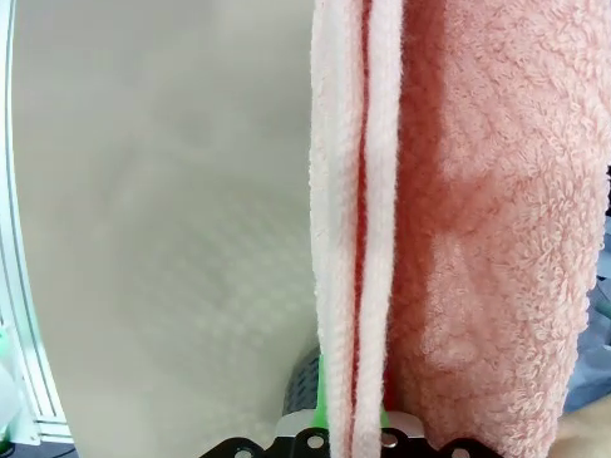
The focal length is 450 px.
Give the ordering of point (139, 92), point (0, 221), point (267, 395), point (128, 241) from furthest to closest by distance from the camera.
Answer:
point (0, 221) > point (267, 395) > point (128, 241) > point (139, 92)

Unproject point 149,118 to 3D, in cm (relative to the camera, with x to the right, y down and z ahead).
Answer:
(-16.4, -11.7, 45.0)

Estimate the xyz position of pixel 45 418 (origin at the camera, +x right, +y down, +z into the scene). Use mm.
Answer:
(-473, 327, 669)

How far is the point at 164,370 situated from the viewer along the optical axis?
51.1cm

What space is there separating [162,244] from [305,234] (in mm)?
157

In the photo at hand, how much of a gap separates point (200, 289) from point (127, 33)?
292 millimetres

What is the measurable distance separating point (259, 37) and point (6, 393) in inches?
26.75

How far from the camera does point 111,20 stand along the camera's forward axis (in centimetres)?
42.3

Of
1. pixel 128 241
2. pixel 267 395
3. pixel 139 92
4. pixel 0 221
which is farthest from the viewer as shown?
pixel 0 221

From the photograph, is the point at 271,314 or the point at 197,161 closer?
the point at 197,161

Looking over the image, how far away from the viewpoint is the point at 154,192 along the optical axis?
0.467 m

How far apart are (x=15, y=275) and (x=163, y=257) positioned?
0.333 meters

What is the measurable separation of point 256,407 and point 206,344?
0.344 feet

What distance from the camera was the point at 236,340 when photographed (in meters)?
0.509

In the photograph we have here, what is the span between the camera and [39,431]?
669 millimetres

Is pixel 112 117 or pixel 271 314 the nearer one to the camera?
pixel 112 117

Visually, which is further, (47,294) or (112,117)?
(47,294)

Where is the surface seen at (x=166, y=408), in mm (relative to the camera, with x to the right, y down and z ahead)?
(-179, 222, 522)

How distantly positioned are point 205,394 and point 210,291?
136 mm

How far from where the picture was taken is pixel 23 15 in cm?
40.9

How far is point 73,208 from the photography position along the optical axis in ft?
1.515

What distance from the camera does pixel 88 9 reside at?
0.417 metres

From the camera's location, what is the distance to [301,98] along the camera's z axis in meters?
0.460
